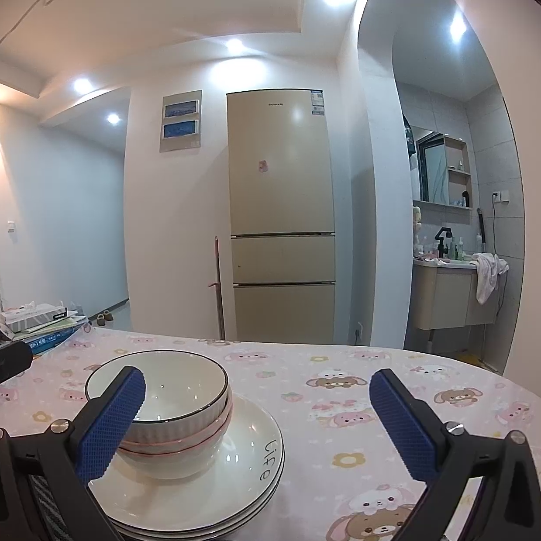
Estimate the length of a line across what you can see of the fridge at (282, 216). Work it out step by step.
True size ~ 51.0 cm
Edges: (230, 218), (333, 215)
Size in pixels = sqrt((333 - 230)**2 + (218 - 215)**2) = 103 px
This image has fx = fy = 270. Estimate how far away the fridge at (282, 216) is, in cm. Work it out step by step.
Distance = focal length * true size / size in pixels = 270 * 51.0 / 103 = 133.7 cm
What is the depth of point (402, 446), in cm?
7.1
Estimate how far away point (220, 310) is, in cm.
166.5
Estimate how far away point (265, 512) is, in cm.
17.4
